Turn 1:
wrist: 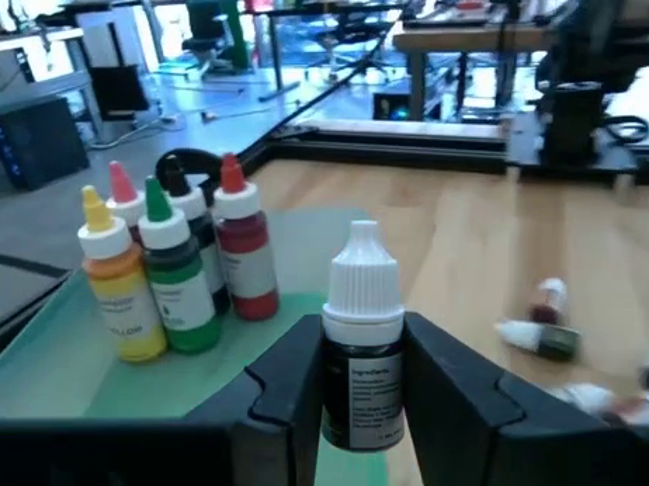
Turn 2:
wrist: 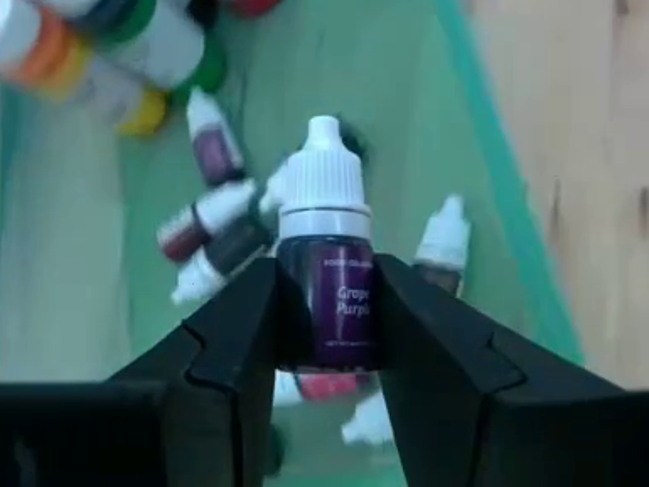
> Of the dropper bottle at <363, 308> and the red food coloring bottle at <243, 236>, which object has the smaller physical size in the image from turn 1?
The dropper bottle.
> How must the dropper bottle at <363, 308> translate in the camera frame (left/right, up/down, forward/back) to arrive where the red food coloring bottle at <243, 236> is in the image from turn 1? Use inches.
2.3 inches to the left, 0.9 inches up and 8.0 inches forward.
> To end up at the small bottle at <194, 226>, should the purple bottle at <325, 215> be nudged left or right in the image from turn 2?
Left.
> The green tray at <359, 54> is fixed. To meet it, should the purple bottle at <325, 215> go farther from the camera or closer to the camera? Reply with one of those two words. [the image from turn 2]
Farther.
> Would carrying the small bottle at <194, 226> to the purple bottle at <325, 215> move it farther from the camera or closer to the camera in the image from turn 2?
Closer.
